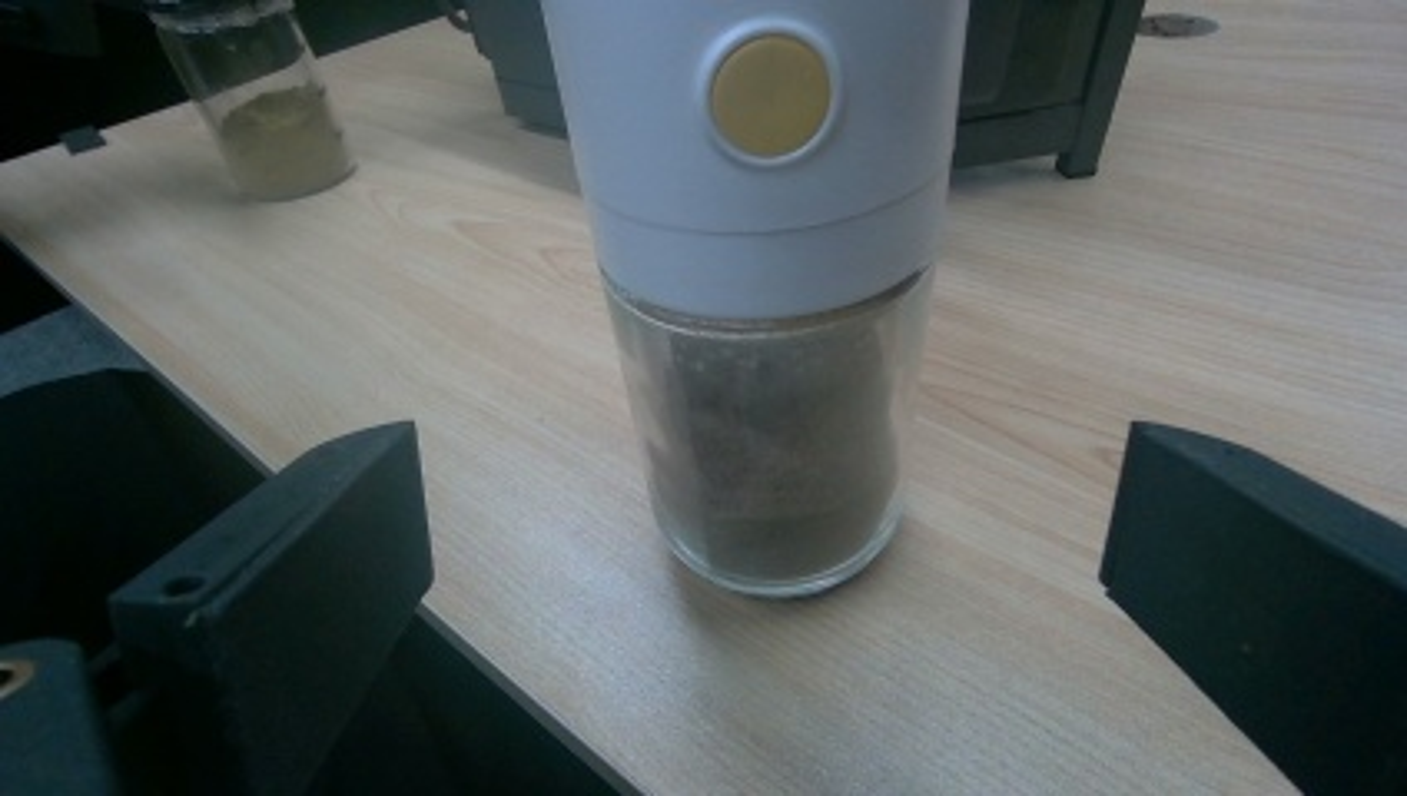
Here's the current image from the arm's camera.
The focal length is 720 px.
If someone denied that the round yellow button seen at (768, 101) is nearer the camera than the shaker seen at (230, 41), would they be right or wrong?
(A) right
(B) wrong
(B) wrong
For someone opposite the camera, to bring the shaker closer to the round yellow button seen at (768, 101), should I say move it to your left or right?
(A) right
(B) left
(B) left
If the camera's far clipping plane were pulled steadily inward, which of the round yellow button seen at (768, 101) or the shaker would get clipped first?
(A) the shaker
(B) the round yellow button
(A) the shaker
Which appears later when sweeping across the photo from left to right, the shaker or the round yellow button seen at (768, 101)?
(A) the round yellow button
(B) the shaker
(A) the round yellow button
